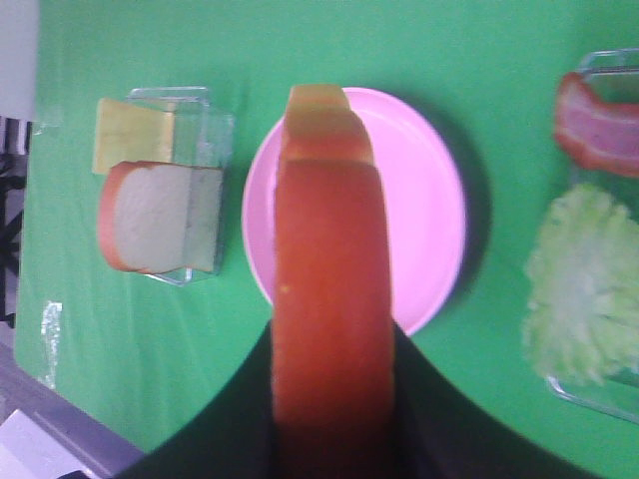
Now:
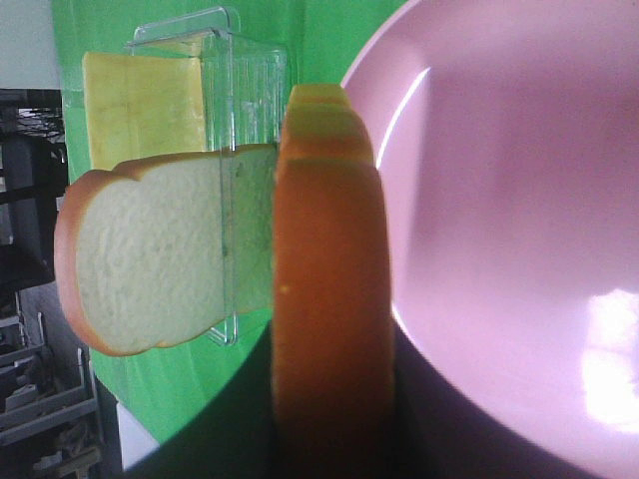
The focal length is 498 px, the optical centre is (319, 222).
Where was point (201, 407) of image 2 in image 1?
[132, 364]
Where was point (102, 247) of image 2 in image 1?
[128, 202]
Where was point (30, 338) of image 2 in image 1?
out of view
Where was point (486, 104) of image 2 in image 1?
hidden
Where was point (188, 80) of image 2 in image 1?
[162, 126]
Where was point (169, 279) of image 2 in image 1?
[156, 231]
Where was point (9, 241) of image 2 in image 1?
out of view
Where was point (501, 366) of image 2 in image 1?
hidden
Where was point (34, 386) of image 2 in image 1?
out of view
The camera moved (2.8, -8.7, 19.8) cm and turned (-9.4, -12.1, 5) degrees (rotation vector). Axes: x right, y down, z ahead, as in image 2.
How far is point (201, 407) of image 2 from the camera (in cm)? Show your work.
Match in image 1: (132, 364)
Lens distortion: small
Corrected for the turn = (132, 364) rotated by (9.4, 12.1, -5) degrees = (257, 284)
Disparity in y = 284 - 407 = -123 px
Pixels from centre = 284 - 222 = 62 px
Depth = (focal length * move down - pixels from centre * move ahead) / disparity = (498 * (-8.7) - 62 * 19.8) / (-123) = (-4332.6 - 1227.6) / (-123) = -5560.2 / (-123) = 45.2 cm
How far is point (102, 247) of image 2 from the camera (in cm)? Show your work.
Match in image 1: (128, 202)
Lens distortion: small
Corrected for the turn = (128, 202) rotated by (9.4, 12.1, -5) degrees = (235, 134)
Disparity in x = 235 - 102 = 133 px
Pixels from centre = 235 - 319 = -84 px
Depth = (focal length * move right - pixels from centre * move ahead) / disparity = (498 * 2.8 - (-84) * 19.8) / 133 = (1394.4 - (-1663.2)) / 133 = 3057.6 / 133 = 23.0 cm
